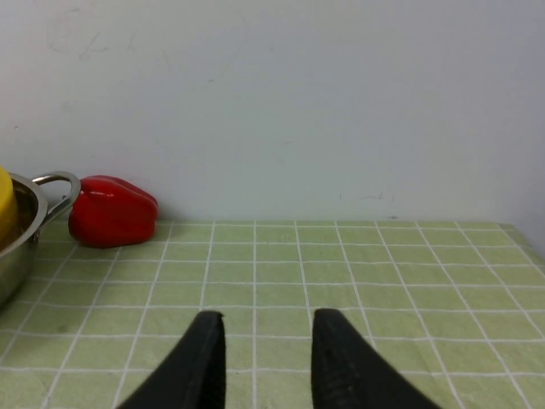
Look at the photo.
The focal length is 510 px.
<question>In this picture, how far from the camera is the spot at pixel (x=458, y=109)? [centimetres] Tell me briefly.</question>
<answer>The estimated depth of the spot at pixel (x=458, y=109) from the camera is 56.9 centimetres.</answer>
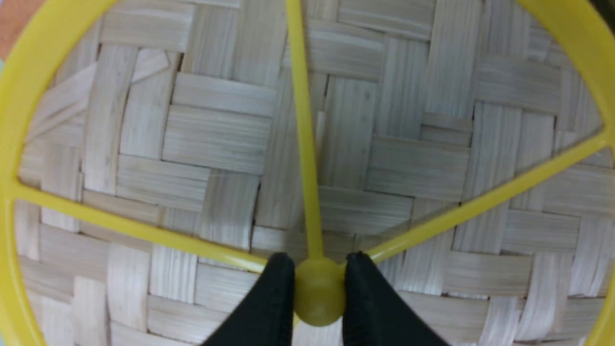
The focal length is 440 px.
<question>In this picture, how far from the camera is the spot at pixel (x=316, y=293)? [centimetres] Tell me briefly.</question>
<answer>The estimated depth of the spot at pixel (x=316, y=293) from the camera is 10.4 centimetres.</answer>
